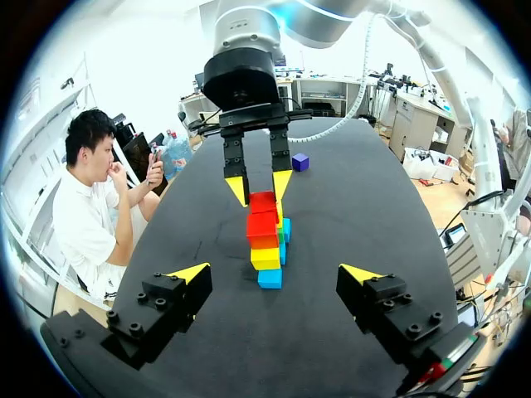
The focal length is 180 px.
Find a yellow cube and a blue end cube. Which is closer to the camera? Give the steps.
Yellow cube: pixel (264, 259), depth: about 18.5 cm
Blue end cube: pixel (270, 278), depth: about 22.5 cm
Comparison: 18.5 < 22.5
Closer: yellow cube
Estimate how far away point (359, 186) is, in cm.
37.0
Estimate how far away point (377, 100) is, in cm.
192.9
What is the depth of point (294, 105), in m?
2.180
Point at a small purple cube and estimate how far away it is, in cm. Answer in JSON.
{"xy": [299, 161], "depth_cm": 40.6}
